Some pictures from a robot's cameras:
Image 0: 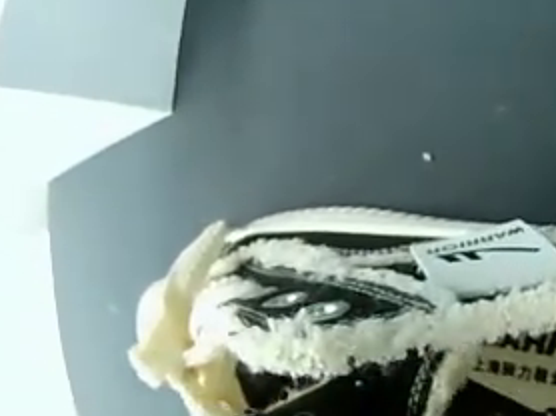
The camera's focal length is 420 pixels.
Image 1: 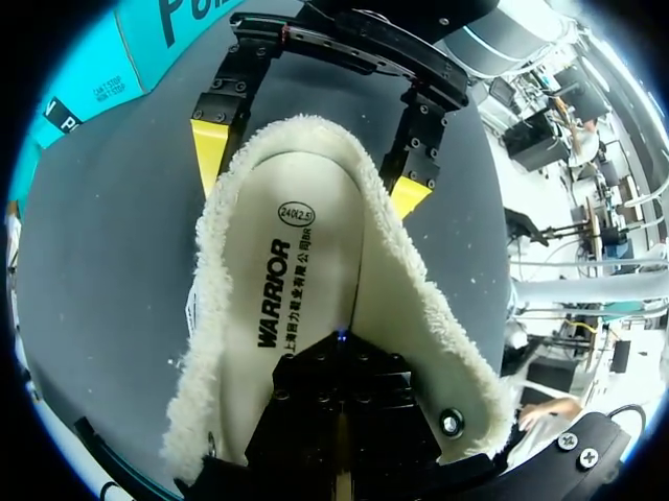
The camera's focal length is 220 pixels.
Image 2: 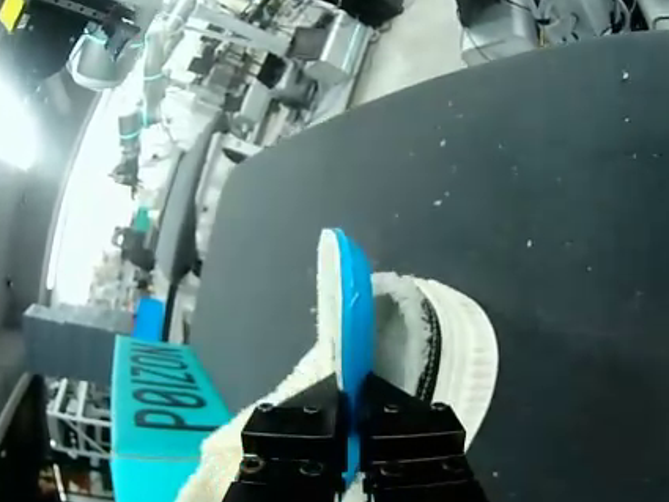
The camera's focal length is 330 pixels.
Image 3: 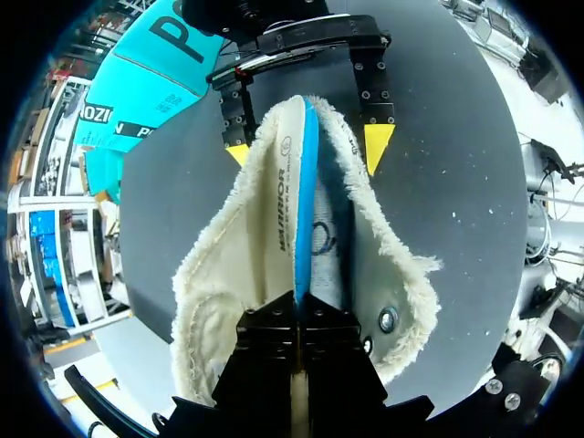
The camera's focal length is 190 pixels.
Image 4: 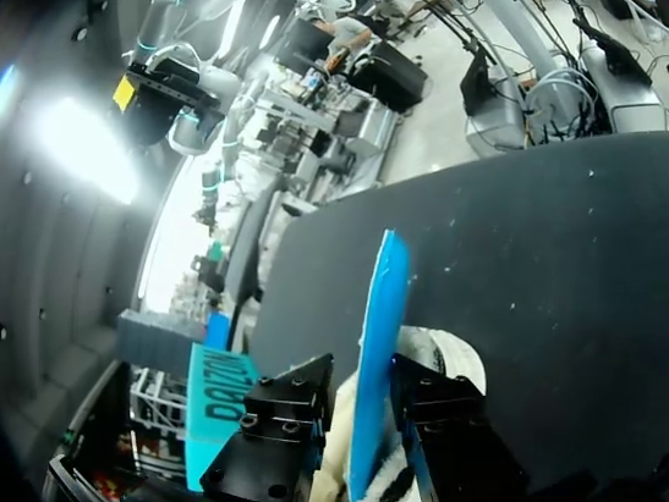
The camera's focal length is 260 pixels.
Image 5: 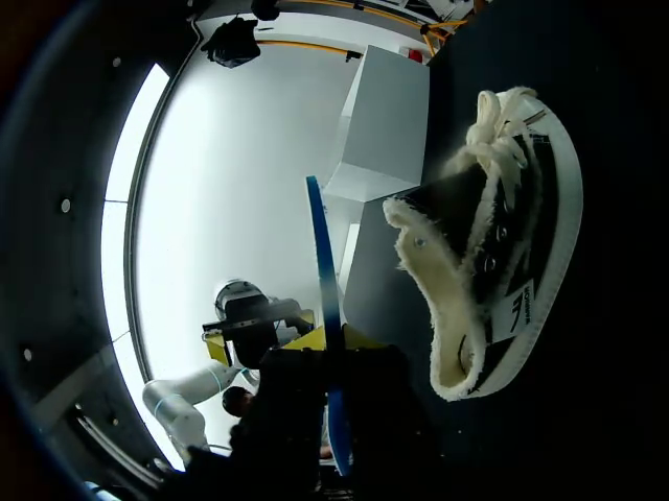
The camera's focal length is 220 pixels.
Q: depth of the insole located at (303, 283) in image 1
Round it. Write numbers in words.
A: ten centimetres
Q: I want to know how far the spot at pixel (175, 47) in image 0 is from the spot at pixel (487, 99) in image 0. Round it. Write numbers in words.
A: twenty-three centimetres
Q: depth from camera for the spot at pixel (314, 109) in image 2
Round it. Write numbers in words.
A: two hundred two centimetres
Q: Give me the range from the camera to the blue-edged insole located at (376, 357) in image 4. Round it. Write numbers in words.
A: ten centimetres
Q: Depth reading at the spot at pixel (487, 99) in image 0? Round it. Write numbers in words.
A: fourteen centimetres
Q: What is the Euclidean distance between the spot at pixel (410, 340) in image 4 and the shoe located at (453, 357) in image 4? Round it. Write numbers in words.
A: three centimetres
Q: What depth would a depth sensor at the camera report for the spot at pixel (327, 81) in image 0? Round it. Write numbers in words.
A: twenty centimetres
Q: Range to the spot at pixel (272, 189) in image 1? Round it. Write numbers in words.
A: ten centimetres
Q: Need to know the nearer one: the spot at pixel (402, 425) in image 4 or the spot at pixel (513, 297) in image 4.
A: the spot at pixel (402, 425) in image 4
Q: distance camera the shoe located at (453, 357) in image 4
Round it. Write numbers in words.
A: thirteen centimetres
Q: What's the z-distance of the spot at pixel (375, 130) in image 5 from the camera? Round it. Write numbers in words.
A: thirty-two centimetres
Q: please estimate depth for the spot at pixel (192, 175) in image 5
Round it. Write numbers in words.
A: one hundred thirty-seven centimetres
